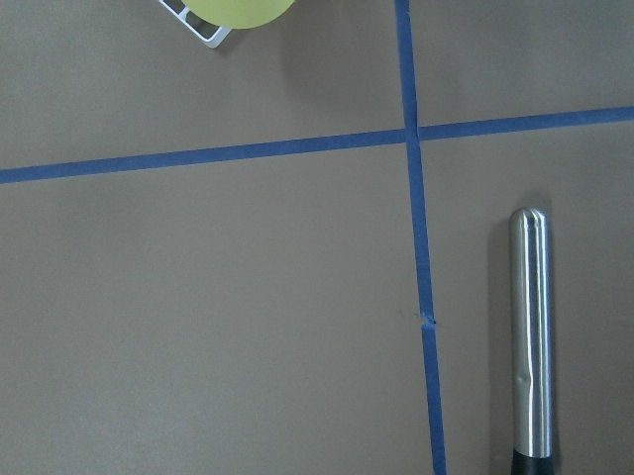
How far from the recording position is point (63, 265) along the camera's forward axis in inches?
13.34

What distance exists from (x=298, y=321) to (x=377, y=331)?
5.9 cm

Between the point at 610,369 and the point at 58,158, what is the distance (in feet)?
1.413

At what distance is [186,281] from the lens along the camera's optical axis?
0.338 m

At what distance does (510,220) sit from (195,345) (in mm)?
245

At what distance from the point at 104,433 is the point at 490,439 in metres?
0.290

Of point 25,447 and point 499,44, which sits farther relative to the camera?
point 25,447

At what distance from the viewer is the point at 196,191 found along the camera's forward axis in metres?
0.333

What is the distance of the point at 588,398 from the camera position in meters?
0.338

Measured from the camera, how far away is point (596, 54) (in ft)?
1.050

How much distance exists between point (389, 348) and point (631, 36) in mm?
278

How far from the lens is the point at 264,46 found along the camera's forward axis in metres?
0.324

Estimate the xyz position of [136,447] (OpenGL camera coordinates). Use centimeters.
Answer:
(-13.7, -15.8, -34.8)

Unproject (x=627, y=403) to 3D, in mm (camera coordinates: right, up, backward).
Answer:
(229, -121, -338)

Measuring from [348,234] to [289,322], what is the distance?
3.06 inches

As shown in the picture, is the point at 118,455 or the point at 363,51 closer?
the point at 363,51

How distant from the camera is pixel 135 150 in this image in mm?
331

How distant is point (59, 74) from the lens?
329 millimetres

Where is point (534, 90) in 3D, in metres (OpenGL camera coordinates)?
(0.152, 0.105, -0.323)

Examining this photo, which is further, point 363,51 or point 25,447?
point 25,447

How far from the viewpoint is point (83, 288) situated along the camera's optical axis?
340 millimetres
